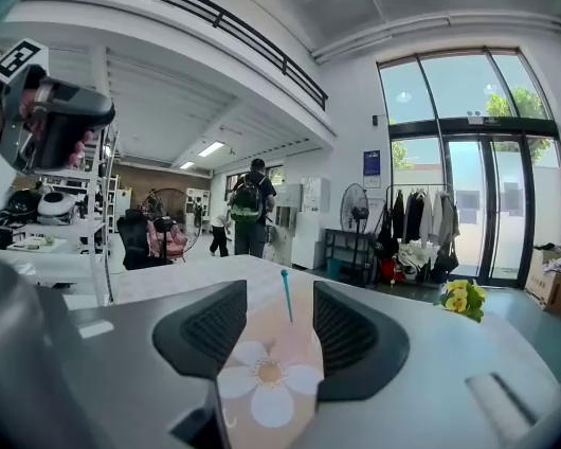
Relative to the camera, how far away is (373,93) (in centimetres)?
223.9

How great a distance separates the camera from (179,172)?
519.8cm

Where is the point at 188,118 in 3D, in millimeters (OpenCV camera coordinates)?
(-1765, -1978, 2368)

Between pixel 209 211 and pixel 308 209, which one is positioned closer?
pixel 308 209

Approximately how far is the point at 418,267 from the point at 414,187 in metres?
1.223

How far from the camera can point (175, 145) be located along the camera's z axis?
366.9cm

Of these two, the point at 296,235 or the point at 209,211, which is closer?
the point at 296,235

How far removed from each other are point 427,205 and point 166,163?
733.4cm

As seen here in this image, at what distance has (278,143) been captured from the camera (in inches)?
140.56

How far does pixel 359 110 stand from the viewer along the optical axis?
2476 millimetres

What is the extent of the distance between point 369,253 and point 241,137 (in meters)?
3.536

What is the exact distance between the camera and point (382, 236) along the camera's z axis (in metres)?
2.255

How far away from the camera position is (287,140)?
3368mm

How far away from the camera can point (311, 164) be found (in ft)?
10.870

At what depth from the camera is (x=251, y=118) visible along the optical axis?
96.84 inches

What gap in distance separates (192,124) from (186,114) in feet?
1.213

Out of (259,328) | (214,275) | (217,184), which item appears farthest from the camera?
(217,184)

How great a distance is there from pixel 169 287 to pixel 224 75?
74.40 inches

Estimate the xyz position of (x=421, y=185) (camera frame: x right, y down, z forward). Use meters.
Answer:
(2.252, -0.549, 1.980)

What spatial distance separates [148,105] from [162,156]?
332.7 cm

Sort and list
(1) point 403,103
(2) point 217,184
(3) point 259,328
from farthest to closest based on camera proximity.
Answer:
(2) point 217,184 → (1) point 403,103 → (3) point 259,328

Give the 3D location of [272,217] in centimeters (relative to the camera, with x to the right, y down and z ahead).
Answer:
(-17.8, -15.2, 355.4)
